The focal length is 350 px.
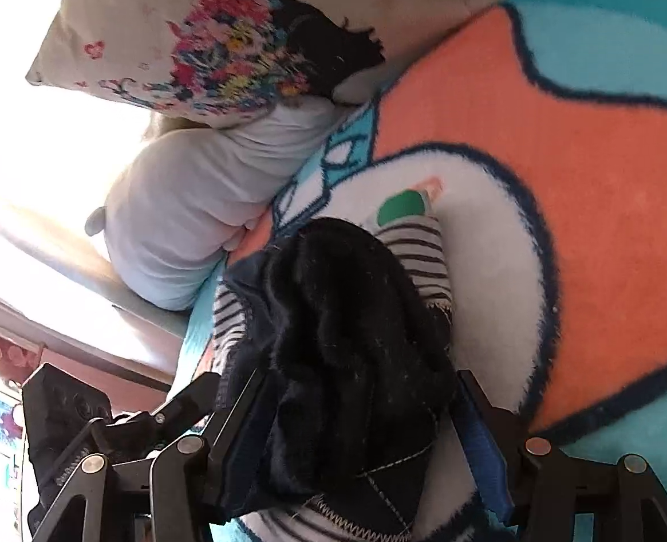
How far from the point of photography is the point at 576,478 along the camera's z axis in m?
0.05

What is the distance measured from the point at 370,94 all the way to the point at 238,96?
116 millimetres

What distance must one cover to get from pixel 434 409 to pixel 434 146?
147mm

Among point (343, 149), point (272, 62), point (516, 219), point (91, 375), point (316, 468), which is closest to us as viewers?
point (316, 468)

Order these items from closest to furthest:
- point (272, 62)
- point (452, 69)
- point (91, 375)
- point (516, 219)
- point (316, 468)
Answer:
point (316, 468)
point (516, 219)
point (452, 69)
point (272, 62)
point (91, 375)

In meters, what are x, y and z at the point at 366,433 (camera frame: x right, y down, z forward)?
(0.009, 0.048, 0.097)

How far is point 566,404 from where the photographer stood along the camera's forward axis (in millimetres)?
83

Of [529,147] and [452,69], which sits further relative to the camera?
[452,69]

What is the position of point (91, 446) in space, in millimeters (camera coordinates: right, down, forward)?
(-120, 82, 125)

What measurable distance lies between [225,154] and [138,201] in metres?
0.13

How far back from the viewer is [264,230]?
391 millimetres

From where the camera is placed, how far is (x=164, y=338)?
1.17 metres

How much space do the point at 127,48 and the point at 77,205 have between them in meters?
0.32

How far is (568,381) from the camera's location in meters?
0.09

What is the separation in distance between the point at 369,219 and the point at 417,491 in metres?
0.15

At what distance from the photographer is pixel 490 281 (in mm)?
127

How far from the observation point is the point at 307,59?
0.23 m

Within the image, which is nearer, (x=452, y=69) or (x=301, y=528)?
(x=301, y=528)

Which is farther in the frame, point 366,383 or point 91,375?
point 91,375

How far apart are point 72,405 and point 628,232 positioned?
12.50 inches

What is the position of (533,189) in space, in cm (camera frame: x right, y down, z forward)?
(8.1, -3.4, 12.5)

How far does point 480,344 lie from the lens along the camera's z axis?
0.12 metres

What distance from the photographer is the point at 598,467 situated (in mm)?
57
